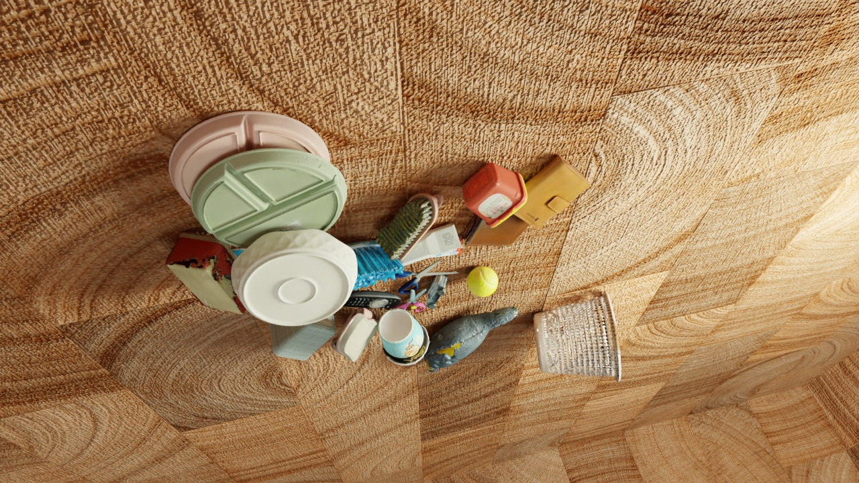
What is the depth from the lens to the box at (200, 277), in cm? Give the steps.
Edges: (166, 258), (245, 309)
Actual span across the view ≈ 15.6 cm
Span in the image = √((245 - 166)² + (309 - 258)²) = 94 px
Focal length ≈ 620 px
Distance = focal length · actual span / span in the image = 620 · 15.6 / 94 = 102.9 cm
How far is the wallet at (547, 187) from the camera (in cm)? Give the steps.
Edges: (519, 218), (574, 169)
Actual span across the view ≈ 13.3 cm
Span in the image = √((574 - 519)² + (218 - 169)²) = 74 px
Distance = focal length · actual span / span in the image = 620 · 13.3 / 74 = 111.4 cm
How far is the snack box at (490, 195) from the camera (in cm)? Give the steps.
Edges: (473, 212), (518, 172)
Actual span across the view ≈ 10.2 cm
Span in the image = √((518 - 473)² + (212 - 172)²) = 60 px
Distance = focal length · actual span / span in the image = 620 · 10.2 / 60 = 105.4 cm
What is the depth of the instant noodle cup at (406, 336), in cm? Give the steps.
Edges: (402, 309), (402, 365)
Actual span across the view ≈ 12.4 cm
Span in the image = 365 - 309 = 56 px
Distance = focal length · actual span / span in the image = 620 · 12.4 / 56 = 137.3 cm
